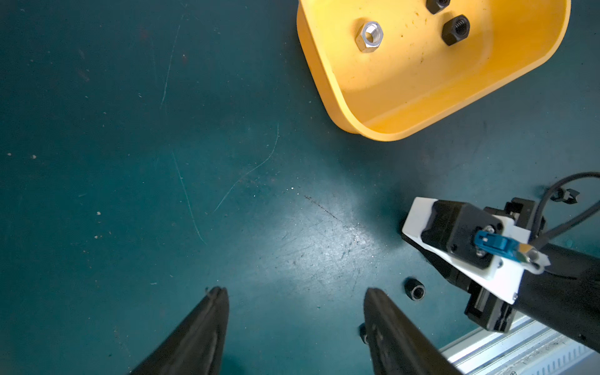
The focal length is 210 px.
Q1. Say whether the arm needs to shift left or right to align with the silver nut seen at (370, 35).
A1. Right.

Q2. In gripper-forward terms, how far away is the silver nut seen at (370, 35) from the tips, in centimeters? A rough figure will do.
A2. Approx. 20 cm.

